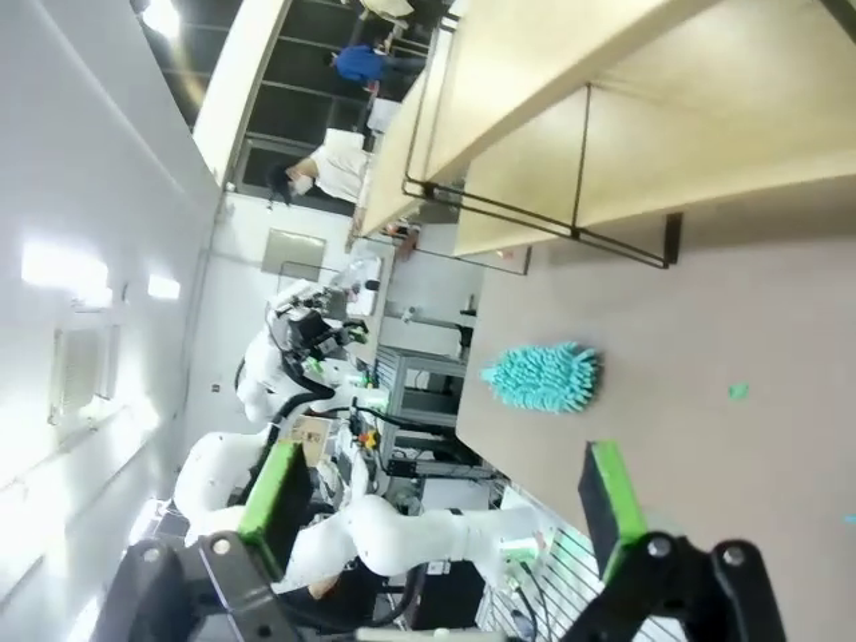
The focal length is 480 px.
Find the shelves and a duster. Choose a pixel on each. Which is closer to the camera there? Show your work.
Shelves: at (602, 121), depth ~ 48.5 cm
Duster: at (542, 376), depth ~ 74.3 cm
Comparison: 48.5 < 74.3
Answer: shelves
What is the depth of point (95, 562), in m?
2.38
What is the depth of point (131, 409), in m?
2.98
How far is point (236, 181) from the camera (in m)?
3.98
